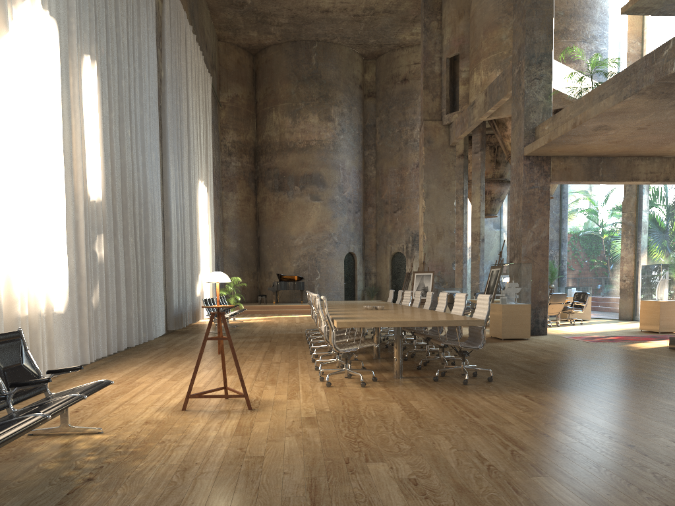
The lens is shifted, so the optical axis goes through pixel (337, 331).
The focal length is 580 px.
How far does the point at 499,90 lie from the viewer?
1444cm

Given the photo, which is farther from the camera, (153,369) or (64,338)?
(153,369)

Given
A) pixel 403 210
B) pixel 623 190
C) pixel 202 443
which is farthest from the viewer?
pixel 403 210

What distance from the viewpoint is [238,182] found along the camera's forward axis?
25.7 metres

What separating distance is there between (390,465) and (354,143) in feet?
79.7

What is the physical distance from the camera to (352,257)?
26699 millimetres

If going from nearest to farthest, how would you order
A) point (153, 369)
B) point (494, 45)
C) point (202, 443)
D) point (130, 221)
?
point (202, 443) < point (153, 369) < point (130, 221) < point (494, 45)

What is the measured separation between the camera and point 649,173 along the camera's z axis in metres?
12.6

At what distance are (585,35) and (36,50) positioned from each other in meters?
13.6

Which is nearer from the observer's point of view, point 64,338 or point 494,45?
point 64,338

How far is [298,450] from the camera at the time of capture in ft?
13.3

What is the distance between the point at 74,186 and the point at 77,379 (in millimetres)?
2635

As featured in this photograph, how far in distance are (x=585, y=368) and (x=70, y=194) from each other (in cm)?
718

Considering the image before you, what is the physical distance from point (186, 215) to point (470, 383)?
11.4 meters

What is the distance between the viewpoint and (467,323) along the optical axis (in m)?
6.23

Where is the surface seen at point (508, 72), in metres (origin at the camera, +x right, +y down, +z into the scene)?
(4.09, -6.19, 13.86)

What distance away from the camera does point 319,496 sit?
316cm

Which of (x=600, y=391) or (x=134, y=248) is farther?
(x=134, y=248)

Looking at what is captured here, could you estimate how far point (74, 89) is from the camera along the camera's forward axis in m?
7.72

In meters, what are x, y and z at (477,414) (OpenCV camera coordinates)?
(1.24, 0.73, 5.12)

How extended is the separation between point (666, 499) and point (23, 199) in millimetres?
6500

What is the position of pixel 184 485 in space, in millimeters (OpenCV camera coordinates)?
(-889, 893, 3359)

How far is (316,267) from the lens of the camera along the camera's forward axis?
25545 millimetres
